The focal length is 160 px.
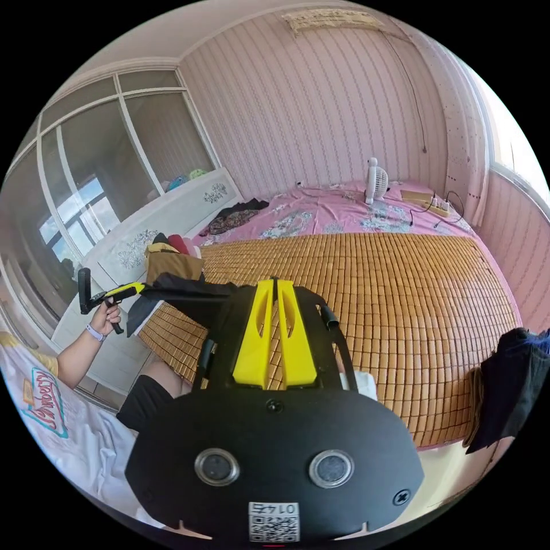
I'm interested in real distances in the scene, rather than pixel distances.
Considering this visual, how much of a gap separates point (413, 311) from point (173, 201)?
1.752 m

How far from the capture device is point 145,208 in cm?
96.6

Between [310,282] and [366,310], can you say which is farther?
[310,282]

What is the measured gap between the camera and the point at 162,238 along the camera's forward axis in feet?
2.557

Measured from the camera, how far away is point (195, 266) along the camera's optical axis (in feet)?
2.553

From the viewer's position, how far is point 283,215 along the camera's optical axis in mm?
1123

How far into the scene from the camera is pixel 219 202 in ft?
5.184

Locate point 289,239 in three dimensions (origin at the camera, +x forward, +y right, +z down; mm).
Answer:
(847, 69, -219)

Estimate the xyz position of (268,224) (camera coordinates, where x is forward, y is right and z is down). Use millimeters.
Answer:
(1084, -54, -394)

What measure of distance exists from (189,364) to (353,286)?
63.5 cm

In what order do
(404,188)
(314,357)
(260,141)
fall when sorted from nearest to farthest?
1. (314,357)
2. (404,188)
3. (260,141)

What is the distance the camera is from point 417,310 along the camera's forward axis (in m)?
0.367

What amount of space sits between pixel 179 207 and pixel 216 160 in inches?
33.70

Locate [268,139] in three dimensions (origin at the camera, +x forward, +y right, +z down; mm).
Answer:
(1246, -72, -1415)

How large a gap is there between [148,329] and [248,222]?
1.013 meters

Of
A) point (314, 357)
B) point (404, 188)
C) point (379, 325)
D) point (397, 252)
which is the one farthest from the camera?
point (404, 188)

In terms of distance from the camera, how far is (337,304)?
1.582 feet

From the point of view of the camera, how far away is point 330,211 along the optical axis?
0.963 m

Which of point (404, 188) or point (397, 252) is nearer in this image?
point (397, 252)

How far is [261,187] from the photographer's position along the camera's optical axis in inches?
66.78

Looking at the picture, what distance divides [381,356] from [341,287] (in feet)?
0.861

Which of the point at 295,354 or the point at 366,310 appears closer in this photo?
the point at 295,354

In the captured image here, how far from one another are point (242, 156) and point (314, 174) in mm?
844
